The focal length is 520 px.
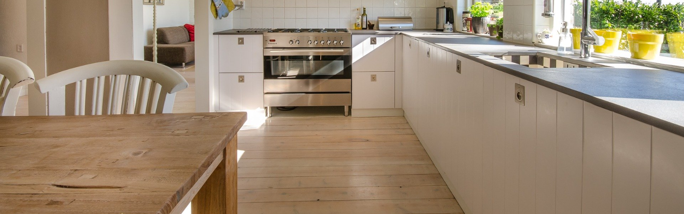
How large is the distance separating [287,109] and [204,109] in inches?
35.2

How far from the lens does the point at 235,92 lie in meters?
4.64

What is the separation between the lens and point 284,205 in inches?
98.0

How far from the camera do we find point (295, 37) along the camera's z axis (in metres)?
4.55

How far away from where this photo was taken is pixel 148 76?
1.56 metres

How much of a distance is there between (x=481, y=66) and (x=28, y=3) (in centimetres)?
257

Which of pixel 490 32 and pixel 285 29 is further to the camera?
pixel 285 29

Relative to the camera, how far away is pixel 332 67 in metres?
4.66

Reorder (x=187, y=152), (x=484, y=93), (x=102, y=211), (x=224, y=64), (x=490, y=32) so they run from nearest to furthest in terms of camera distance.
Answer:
(x=102, y=211) < (x=187, y=152) < (x=484, y=93) < (x=490, y=32) < (x=224, y=64)

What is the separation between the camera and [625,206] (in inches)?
38.4

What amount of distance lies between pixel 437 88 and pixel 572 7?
2.67ft

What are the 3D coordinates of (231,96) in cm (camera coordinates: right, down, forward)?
(-98, -9, 465)

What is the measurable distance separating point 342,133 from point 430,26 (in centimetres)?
182

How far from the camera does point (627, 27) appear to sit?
2.17 meters

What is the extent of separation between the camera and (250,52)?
180 inches

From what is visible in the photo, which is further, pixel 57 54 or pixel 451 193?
pixel 57 54

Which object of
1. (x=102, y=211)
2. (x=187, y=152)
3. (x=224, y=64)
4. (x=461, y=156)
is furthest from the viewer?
(x=224, y=64)

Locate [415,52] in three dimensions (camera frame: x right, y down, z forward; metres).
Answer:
(0.54, -0.40, 3.80)

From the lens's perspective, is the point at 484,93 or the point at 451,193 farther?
the point at 451,193

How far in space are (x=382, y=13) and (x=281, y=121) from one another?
5.09 feet

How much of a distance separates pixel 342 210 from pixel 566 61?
1165 mm

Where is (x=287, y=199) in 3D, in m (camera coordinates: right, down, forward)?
(-0.27, 0.46, 2.57)

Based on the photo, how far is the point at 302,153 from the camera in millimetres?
3480
